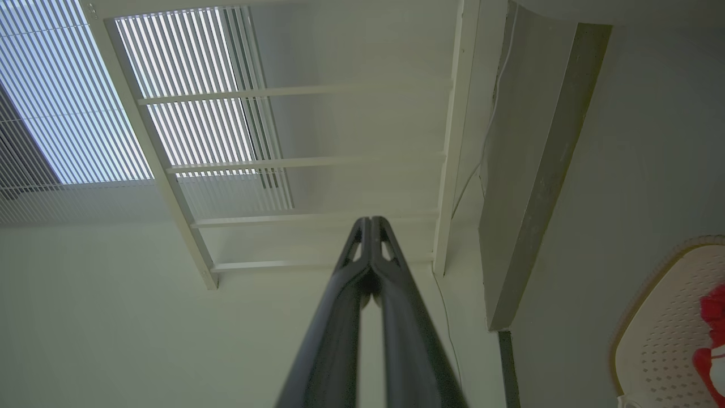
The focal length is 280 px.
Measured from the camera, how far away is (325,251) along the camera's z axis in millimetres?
1081

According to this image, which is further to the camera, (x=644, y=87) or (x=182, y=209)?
(x=182, y=209)

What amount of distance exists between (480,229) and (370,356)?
60.3cm

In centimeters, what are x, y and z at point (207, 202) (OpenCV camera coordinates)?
(-59.2, -0.2, 104.9)

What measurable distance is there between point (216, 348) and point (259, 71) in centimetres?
97.7

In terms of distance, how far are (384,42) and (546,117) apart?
51.7 centimetres

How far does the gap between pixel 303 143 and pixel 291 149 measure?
0.05 metres

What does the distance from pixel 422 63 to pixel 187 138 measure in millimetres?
774

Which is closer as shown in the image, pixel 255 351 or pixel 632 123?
pixel 632 123

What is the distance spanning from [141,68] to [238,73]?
26.6 centimetres

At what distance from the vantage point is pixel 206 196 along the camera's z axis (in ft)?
3.39

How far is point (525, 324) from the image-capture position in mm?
890

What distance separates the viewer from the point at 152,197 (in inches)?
45.75

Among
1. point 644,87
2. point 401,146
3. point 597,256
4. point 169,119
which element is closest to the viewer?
point 644,87

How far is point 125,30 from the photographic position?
0.69 meters

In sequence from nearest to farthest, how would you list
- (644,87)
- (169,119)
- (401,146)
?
1. (644,87)
2. (169,119)
3. (401,146)

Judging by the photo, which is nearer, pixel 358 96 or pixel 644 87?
pixel 644 87

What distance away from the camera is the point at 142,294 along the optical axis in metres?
1.10

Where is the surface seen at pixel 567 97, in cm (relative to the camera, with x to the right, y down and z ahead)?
(42.8, -22.2, 57.2)

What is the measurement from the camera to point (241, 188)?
1.02m

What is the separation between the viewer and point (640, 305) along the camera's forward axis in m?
0.34

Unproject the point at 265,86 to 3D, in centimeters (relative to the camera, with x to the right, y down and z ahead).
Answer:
(-28.4, -34.0, 80.2)

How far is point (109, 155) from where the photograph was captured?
1080 millimetres
